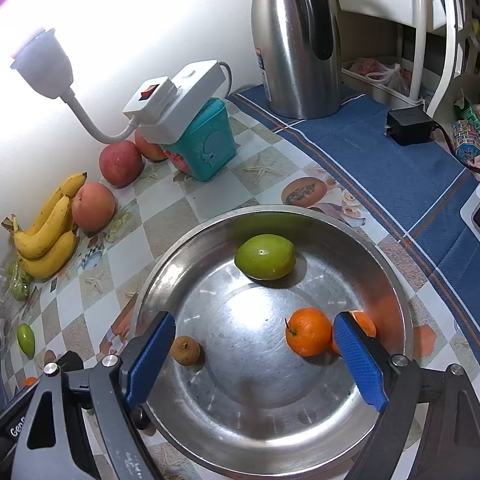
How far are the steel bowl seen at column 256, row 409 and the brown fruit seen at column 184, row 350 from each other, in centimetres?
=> 8.0 centimetres.
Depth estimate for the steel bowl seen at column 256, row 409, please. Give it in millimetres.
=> 161 millimetres.
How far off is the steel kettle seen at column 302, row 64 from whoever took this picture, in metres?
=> 0.227 metres.
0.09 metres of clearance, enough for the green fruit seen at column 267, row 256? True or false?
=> True.
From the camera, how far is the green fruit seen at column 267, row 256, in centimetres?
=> 18.2 centimetres.
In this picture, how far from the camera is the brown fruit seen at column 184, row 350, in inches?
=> 6.8 inches.
